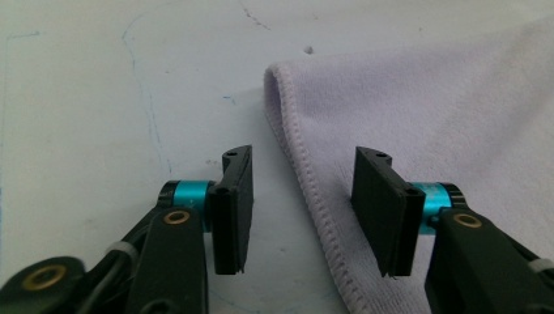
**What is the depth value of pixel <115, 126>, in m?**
The camera is 0.119 m from pixel <115, 126>.

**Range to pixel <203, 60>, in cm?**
Close to 14.6 cm.

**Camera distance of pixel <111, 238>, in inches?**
Looks like 3.8 in.

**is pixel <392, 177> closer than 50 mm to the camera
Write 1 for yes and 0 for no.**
0

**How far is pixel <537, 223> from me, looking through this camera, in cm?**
About 12.0 cm from the camera.

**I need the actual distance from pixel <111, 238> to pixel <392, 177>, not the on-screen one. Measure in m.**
approx 0.092 m

